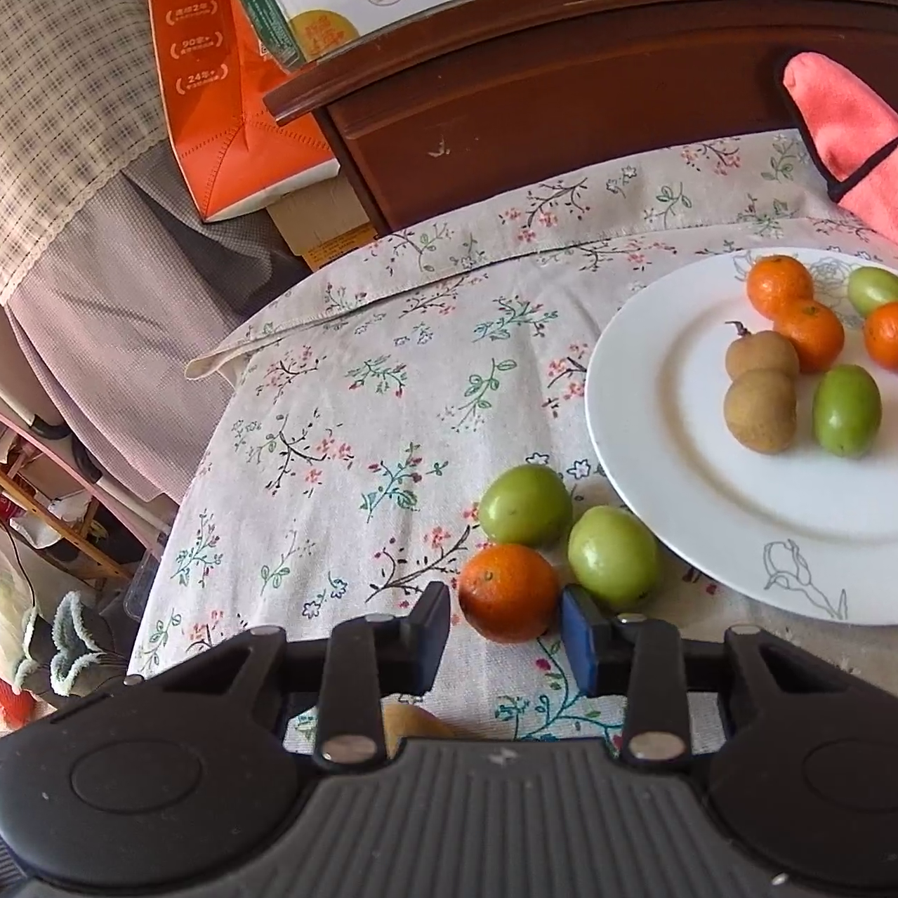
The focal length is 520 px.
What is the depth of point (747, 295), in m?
0.226
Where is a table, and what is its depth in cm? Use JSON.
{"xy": [383, 420], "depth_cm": 26.8}
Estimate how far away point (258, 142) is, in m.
0.369
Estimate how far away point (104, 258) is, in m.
0.387
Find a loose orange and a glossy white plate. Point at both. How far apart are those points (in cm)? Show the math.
Loose orange: at (507, 592), depth ≈ 14.6 cm
Glossy white plate: at (860, 533), depth ≈ 14.2 cm
Offset across the image ≈ 11.7 cm
Depth offset = 14.6 − 14.2 = 0.4 cm
Distance = √(offset across the image² + depth offset²) = √(11.7² + 0.4²) = 11.7 cm
